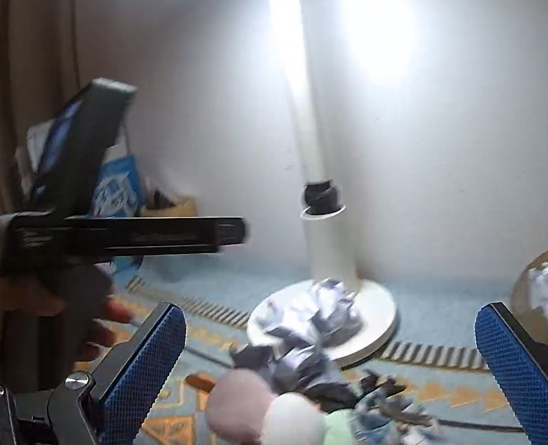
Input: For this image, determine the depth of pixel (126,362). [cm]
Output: 8.2 cm
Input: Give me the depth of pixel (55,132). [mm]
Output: 192 mm
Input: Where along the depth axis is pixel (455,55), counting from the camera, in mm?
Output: 316 mm
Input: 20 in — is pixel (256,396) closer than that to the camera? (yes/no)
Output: yes
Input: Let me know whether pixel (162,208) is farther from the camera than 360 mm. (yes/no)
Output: yes
